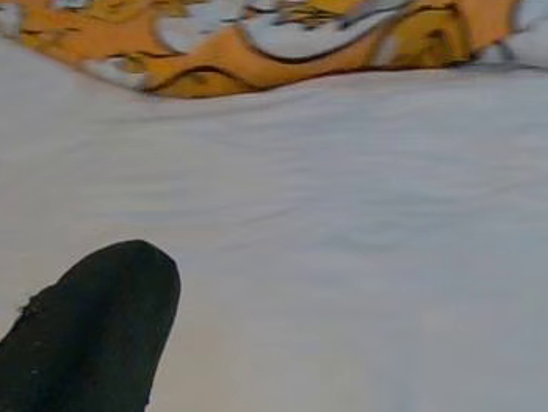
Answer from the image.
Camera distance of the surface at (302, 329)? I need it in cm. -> 36.5 cm
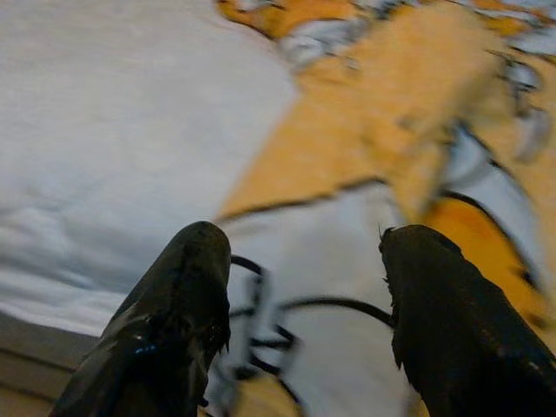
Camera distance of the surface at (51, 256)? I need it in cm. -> 35.0 cm
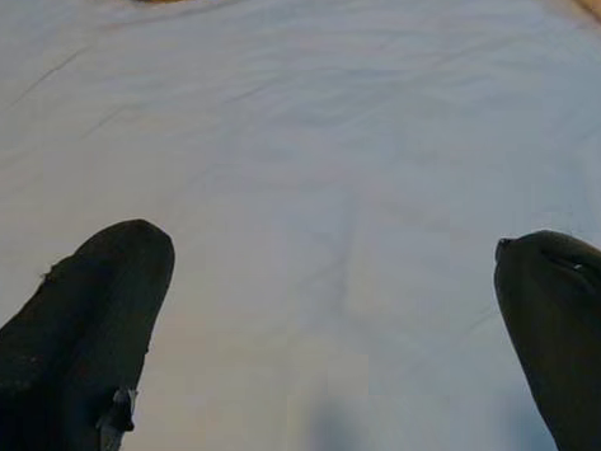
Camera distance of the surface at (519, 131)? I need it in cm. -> 31.9 cm
